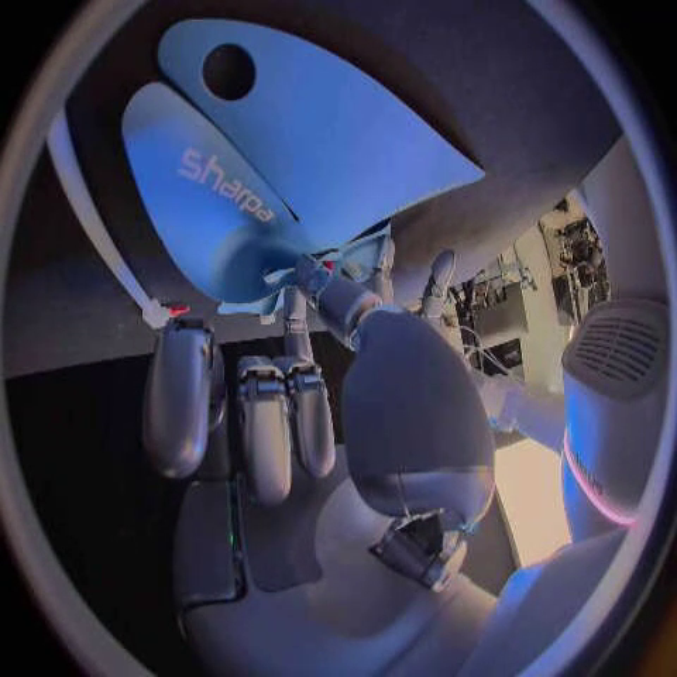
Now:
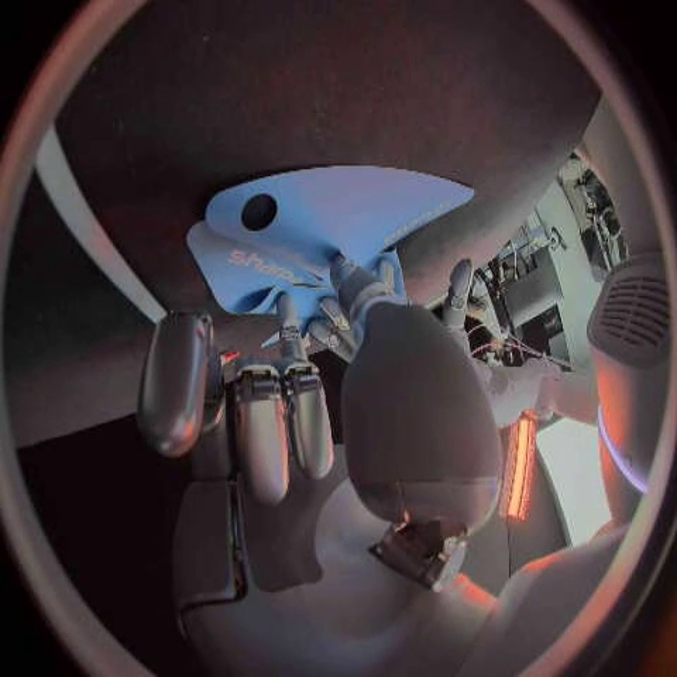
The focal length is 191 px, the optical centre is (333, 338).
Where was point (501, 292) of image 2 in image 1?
[471, 314]
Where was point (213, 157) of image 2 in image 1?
moved
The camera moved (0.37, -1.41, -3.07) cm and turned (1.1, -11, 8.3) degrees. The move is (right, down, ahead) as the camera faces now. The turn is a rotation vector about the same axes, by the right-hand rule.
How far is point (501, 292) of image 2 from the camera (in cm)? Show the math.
In image 1: (471, 314)
Lens distortion: too large to triangulate
Estimated depth ≈ 66.2 cm
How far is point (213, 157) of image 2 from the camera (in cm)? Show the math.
In image 1: it moved, so can't triangulate
Estimated depth ≈ 4.3 cm
